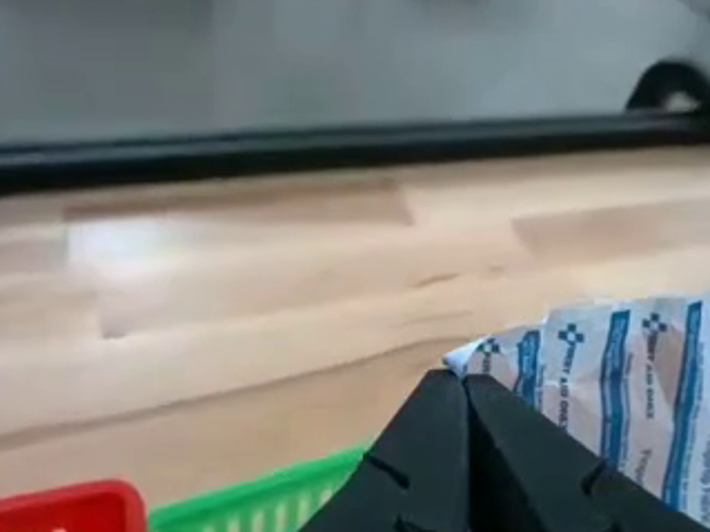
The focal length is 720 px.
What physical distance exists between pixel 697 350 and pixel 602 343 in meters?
0.02

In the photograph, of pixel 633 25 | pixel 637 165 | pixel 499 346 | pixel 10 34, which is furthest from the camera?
pixel 633 25

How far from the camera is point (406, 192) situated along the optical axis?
40.4 cm

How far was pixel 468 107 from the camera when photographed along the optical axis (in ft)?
7.37

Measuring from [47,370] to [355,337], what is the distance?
124mm

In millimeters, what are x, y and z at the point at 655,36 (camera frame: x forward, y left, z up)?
(2905, -1244, 949)

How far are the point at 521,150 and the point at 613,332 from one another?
0.35 m

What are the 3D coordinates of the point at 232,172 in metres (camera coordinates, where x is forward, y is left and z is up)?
(0.389, 0.064, 0.050)

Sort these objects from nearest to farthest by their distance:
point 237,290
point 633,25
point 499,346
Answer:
1. point 499,346
2. point 237,290
3. point 633,25

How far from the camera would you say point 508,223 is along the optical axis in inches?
15.70

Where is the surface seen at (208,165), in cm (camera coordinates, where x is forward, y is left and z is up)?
(38.1, 7.5, 5.2)

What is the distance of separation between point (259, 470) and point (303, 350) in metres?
0.06

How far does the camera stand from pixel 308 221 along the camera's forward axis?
1.224 feet

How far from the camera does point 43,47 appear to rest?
6.978 feet

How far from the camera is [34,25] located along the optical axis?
2.21m

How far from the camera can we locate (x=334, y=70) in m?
2.29

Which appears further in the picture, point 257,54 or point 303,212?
point 257,54

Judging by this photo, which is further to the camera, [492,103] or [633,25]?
[633,25]

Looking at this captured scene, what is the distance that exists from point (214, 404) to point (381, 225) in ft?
0.46

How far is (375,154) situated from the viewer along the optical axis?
41.4 cm

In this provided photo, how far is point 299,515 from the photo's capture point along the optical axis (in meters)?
0.21

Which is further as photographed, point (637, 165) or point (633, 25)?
point (633, 25)

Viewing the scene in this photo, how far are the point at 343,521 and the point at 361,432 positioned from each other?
22.7 centimetres
